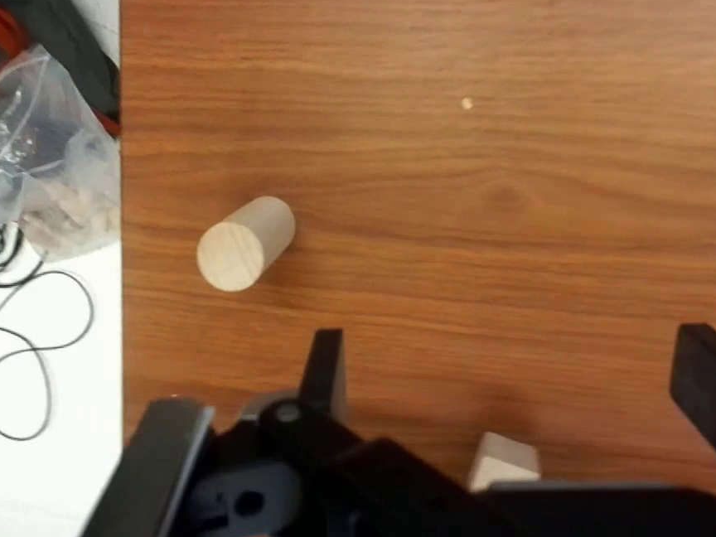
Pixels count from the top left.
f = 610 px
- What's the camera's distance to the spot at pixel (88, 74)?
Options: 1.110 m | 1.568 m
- 1.110 m
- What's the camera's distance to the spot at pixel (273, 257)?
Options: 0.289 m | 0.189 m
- 0.289 m
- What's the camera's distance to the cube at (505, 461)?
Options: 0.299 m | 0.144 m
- 0.299 m
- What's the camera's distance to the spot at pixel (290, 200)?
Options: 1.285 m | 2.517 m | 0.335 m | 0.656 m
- 0.335 m
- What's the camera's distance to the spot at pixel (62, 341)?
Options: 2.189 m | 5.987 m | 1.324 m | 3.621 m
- 1.324 m
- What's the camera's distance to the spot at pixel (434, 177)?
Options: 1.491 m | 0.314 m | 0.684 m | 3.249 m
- 0.314 m
